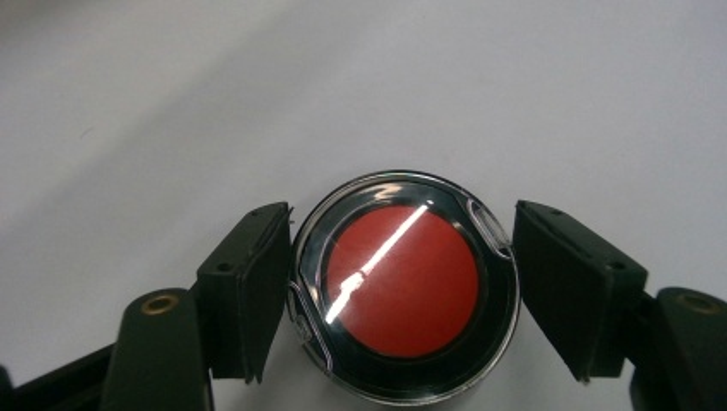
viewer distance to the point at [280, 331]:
9.8 centimetres
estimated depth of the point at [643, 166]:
13.2 centimetres
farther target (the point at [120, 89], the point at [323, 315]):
the point at [120, 89]
